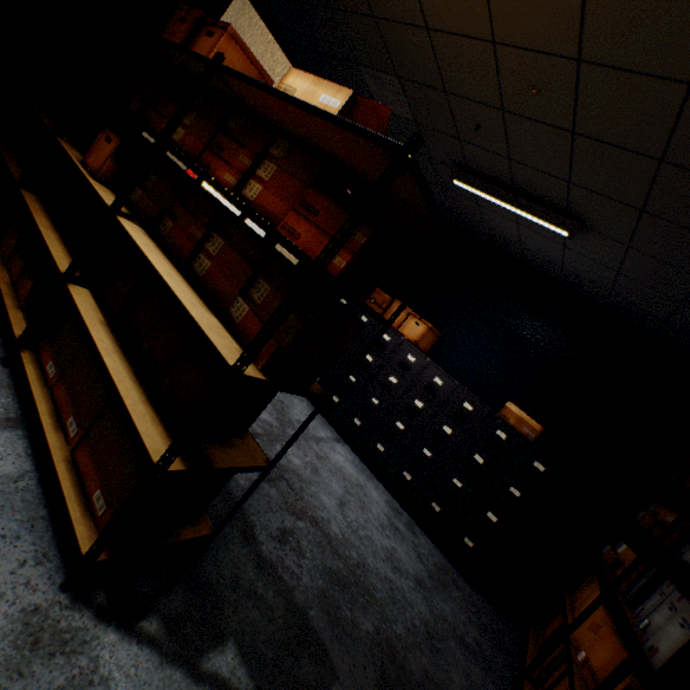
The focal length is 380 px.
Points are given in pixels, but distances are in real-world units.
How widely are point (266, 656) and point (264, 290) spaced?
1492 mm

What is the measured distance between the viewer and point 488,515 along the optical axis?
139 inches

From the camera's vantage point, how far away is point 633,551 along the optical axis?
3.02 meters

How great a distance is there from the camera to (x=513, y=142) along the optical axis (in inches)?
108

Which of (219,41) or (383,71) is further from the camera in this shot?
(383,71)

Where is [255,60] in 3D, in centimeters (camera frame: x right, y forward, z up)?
(-54, 222, 171)

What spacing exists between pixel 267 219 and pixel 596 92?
182 cm

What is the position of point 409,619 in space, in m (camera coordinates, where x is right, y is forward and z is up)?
(0.40, 2.44, -1.73)

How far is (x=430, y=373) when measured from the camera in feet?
13.4

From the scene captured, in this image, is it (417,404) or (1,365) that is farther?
(417,404)

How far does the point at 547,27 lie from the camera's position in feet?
5.94

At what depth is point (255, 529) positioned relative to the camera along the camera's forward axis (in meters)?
2.14

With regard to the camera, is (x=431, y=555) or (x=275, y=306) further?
(x=431, y=555)

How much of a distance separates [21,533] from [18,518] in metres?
0.06

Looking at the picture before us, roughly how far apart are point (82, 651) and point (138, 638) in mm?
180

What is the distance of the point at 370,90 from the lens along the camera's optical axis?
3.51 m

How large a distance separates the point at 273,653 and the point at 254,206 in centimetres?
194

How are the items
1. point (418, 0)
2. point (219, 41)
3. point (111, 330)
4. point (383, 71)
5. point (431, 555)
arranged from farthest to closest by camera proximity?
1. point (431, 555)
2. point (383, 71)
3. point (418, 0)
4. point (219, 41)
5. point (111, 330)

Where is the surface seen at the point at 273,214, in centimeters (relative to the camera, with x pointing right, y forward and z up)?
(-32, 166, 58)

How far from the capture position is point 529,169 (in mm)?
2893

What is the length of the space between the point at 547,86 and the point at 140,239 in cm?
233

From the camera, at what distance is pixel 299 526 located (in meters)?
2.45

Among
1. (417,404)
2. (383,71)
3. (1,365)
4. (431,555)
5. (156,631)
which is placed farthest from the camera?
(417,404)
